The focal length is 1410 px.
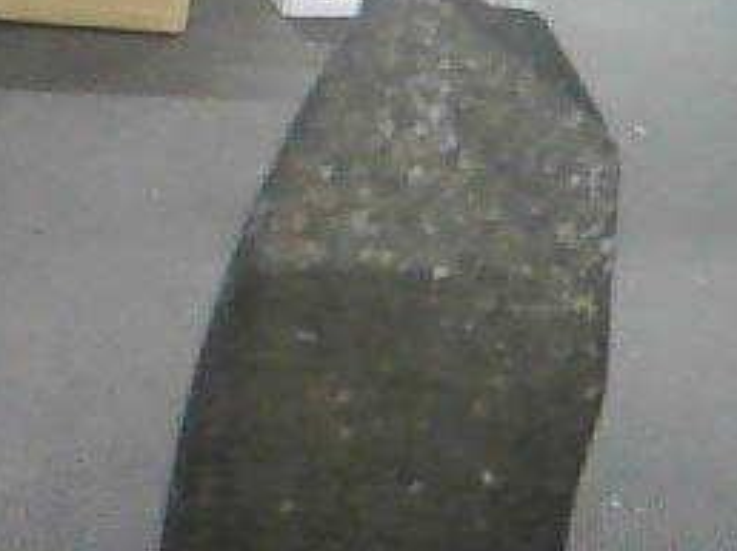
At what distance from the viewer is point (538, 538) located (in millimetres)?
116

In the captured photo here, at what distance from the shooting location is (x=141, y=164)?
0.784 m

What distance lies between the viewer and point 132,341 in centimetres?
62.3

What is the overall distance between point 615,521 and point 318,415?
0.452m

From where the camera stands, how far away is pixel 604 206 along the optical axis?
4.92 inches

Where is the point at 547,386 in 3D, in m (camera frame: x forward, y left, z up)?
(0.117, -0.015, -0.009)

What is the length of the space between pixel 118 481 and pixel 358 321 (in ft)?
1.422

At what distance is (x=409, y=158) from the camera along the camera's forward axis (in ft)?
0.411

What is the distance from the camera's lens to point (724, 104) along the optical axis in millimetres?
979

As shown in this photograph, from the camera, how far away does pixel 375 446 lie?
11.6 cm

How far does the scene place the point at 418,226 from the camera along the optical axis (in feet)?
0.397

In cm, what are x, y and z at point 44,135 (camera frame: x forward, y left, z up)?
(80.5, 18.5, 8.0)

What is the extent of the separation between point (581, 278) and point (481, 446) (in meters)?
0.017

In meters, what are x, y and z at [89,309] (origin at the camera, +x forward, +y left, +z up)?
(0.644, 0.128, -0.016)

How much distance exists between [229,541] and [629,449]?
496 mm

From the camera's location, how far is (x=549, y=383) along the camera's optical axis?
11.7 centimetres

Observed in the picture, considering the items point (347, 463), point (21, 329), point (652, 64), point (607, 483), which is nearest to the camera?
point (347, 463)

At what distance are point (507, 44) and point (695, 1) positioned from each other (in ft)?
3.641

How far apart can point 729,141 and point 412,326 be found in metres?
0.839

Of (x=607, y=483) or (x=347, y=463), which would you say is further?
(x=607, y=483)

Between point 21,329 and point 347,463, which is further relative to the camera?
point 21,329

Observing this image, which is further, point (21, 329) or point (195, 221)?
point (195, 221)

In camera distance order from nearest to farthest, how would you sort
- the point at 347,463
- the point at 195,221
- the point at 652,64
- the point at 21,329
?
the point at 347,463 < the point at 21,329 < the point at 195,221 < the point at 652,64
